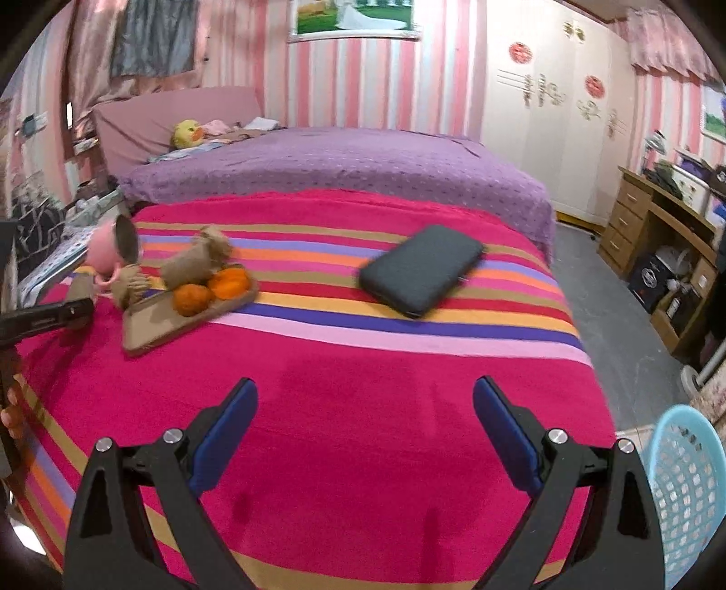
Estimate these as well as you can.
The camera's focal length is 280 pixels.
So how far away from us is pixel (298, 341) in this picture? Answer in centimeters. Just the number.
21.2
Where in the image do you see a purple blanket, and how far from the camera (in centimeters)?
(340, 164), 91.1 cm
